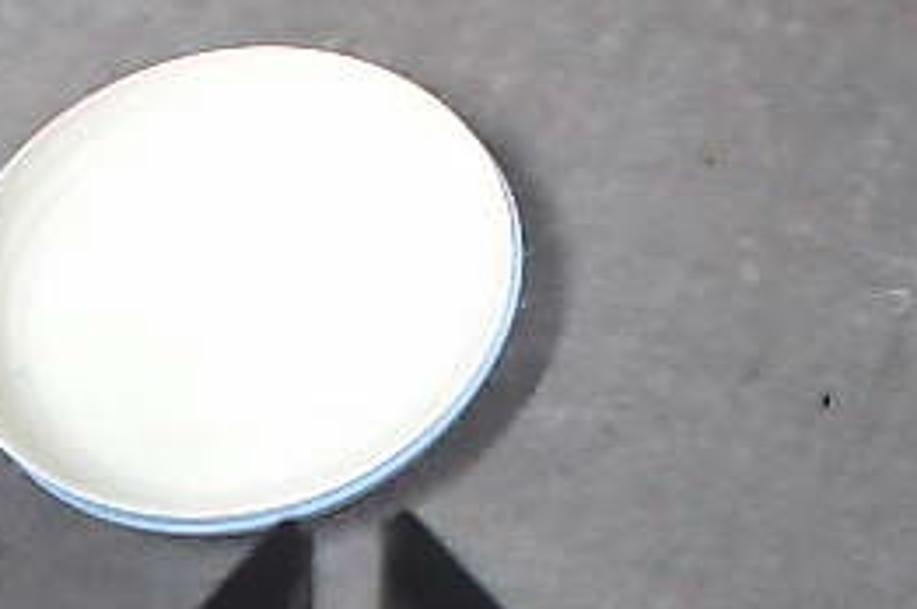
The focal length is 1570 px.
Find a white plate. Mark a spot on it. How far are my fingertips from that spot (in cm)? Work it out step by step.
Where the fingertips would meet: at (351, 570), depth ≈ 12.3 cm
White plate: at (236, 285), depth ≈ 57.1 cm
Ahead = object depth - fingertip depth = 57.1 - 12.3 = 44.8 cm
Right of the fingertips ≈ -3.8 cm
Down from the fingertips ≈ 0.4 cm
Straight-line distance = √(ahead² + right² + down²) = √(44.8² + (-3.8)² + 0.4²) = 45.0 cm
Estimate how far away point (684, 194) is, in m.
0.57
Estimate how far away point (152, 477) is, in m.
0.52
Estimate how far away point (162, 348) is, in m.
0.56
